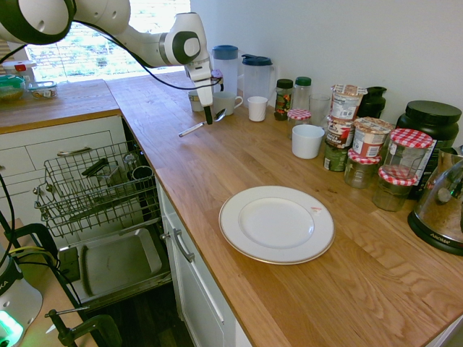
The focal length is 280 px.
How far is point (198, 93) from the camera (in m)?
0.836
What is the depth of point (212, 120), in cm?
98.3
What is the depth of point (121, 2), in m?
0.557
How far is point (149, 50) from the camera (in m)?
0.772
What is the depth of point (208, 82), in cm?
83.2
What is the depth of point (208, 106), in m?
0.943
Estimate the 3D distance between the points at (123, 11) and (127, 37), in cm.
16.4
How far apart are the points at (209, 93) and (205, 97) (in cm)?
1.9
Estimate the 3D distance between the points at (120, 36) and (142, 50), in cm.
8.7
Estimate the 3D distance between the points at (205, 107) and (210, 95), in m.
0.102
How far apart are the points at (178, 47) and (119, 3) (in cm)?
19.9
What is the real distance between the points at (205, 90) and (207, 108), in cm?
11.6
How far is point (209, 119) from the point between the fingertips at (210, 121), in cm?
1.7
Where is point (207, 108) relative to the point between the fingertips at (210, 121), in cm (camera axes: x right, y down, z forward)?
-0.4, -3.8, -4.8
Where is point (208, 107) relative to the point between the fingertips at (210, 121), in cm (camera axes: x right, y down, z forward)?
-0.1, -4.0, -4.9
